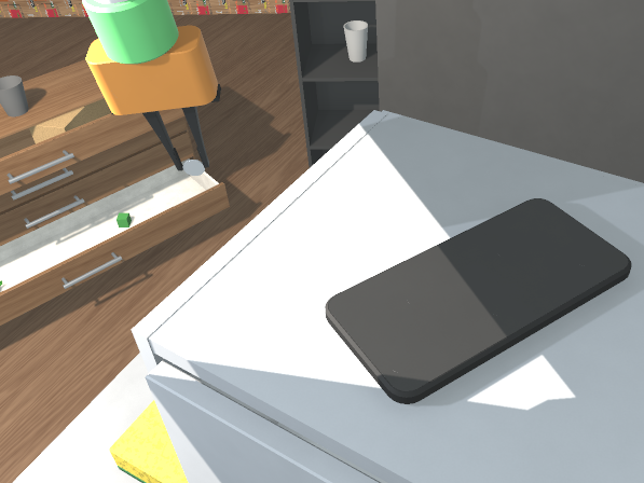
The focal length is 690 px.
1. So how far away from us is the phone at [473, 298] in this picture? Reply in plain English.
The estimated depth of the phone at [473, 298] from the camera is 33.5 cm.
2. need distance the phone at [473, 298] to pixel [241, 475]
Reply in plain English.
The direct distance between the phone at [473, 298] and pixel [241, 475] works out to 14.7 cm.
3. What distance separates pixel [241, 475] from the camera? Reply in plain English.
The camera's distance to pixel [241, 475] comes out to 35.1 cm.
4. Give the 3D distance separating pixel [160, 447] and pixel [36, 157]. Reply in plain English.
A straight line from pixel [160, 447] to pixel [36, 157] would be 124.1 cm long.
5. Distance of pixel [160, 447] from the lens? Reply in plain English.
Pixel [160, 447] appears at a camera distance of 60.1 cm.
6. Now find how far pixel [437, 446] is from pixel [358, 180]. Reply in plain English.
Straight-line distance, pixel [358, 180] to pixel [437, 446]: 18.9 cm.
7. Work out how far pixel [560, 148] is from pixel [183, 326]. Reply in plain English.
distance from pixel [560, 148] to pixel [183, 326] is roughly 73.9 cm
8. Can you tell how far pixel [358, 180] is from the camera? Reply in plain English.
From the lens, pixel [358, 180] is about 42.7 cm away.
